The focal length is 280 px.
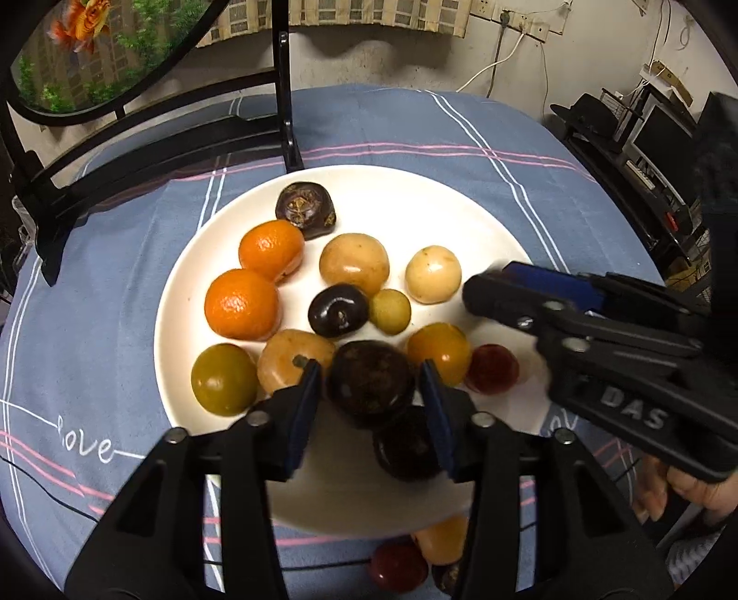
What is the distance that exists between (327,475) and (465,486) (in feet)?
0.240

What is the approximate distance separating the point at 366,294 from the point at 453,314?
0.062m

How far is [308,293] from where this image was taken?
0.617ft

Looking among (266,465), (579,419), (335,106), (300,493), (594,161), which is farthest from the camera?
(594,161)

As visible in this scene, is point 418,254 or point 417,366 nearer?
point 417,366

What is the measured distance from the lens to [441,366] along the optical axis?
13.8 centimetres

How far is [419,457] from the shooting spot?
12.0 centimetres

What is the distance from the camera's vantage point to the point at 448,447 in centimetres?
7.1

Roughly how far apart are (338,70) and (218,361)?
3.031 ft

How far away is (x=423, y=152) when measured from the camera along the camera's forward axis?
0.276 meters

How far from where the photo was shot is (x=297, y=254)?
174 millimetres

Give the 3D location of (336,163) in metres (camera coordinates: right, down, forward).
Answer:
(-0.032, -0.129, 0.263)

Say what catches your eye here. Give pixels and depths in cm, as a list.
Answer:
- white plate (415,208): 21.9 cm
- dark brown fruit (369,388): 10.8 cm

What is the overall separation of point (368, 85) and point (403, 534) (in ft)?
1.721

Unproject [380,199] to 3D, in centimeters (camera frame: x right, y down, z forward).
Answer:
(1.0, -7.6, 22.2)

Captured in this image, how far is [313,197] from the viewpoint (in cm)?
19.8

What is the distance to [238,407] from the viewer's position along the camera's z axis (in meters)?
0.126

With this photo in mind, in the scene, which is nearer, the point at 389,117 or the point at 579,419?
the point at 579,419
